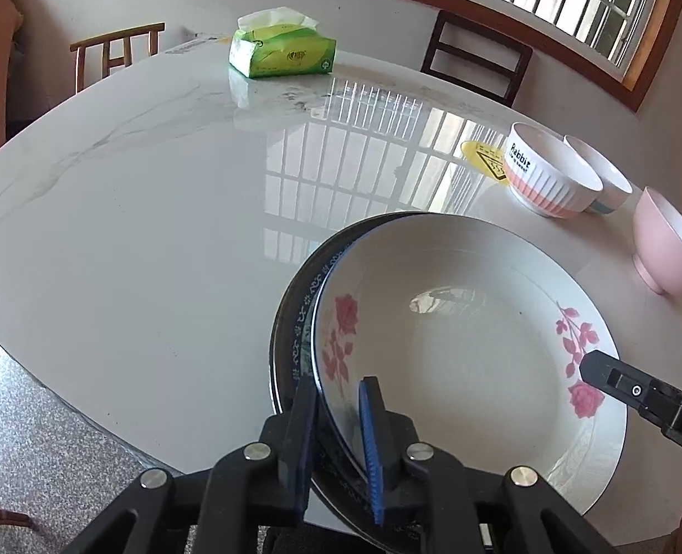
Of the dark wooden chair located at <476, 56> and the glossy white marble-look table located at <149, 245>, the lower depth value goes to the glossy white marble-look table.
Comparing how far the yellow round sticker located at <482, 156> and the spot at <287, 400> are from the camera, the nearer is the spot at <287, 400>.
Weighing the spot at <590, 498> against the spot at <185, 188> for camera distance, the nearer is the spot at <590, 498>.
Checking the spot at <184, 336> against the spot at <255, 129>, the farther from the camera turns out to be the spot at <255, 129>.
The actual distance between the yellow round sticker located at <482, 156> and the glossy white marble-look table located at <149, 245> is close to 0.353 metres.
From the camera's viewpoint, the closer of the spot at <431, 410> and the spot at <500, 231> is the spot at <431, 410>.
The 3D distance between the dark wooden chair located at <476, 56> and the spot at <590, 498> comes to 1.206 metres.
